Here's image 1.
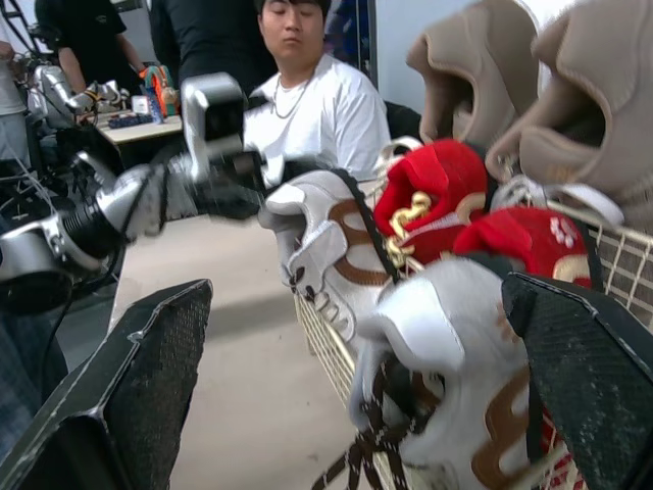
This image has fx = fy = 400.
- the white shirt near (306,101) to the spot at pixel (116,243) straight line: 0.647 meters.
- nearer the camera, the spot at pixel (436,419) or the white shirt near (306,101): The spot at pixel (436,419).
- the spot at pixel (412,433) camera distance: 0.152 meters.
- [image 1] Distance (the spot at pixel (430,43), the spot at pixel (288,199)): 0.145 meters.
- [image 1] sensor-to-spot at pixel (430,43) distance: 0.269 meters.
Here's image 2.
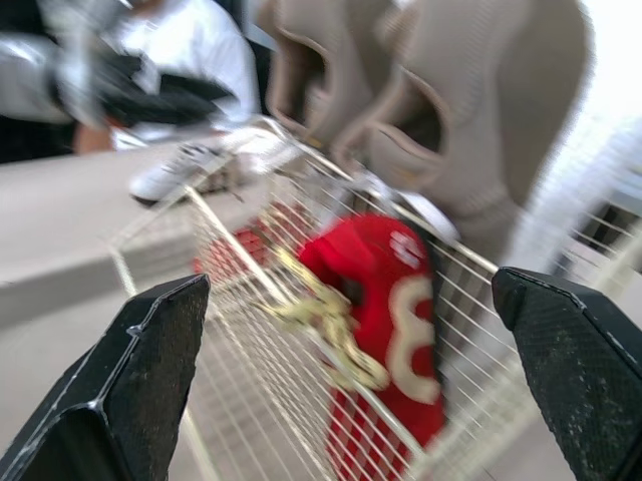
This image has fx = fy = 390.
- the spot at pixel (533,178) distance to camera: 0.159 meters.
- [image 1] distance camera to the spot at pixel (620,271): 0.198 meters.
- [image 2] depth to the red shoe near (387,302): 0.171 meters.
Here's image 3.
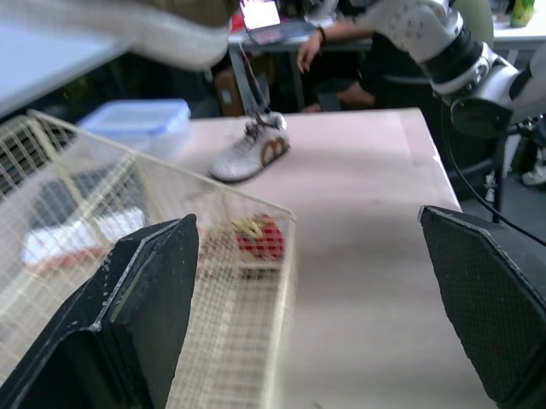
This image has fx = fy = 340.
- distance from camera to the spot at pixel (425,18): 0.300 meters.
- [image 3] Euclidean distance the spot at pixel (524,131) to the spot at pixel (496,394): 0.376 meters.
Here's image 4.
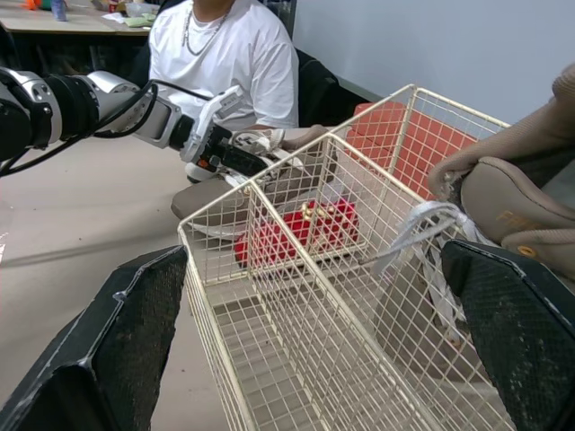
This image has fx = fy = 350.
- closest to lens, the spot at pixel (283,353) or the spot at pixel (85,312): The spot at pixel (85,312).
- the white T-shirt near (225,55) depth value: 0.846 meters.
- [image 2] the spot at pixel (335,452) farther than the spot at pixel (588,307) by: 0.156 meters.
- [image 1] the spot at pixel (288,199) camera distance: 0.267 meters.
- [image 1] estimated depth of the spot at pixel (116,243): 0.385 meters.
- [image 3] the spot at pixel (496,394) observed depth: 0.068 meters.
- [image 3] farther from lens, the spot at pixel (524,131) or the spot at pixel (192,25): The spot at pixel (524,131).
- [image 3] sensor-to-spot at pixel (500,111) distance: 0.330 meters.
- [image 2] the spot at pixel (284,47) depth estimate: 0.256 meters.
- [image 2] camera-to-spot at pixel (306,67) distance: 0.269 meters.
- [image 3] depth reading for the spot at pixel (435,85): 0.358 meters.
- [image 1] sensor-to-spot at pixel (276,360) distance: 0.397 meters.
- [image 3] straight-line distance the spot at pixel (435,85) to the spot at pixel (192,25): 0.253 meters.
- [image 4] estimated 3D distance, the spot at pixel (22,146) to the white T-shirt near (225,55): 0.659 meters.
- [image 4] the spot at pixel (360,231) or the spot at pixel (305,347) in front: The spot at pixel (305,347).
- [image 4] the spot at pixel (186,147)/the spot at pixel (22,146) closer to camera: The spot at pixel (22,146).
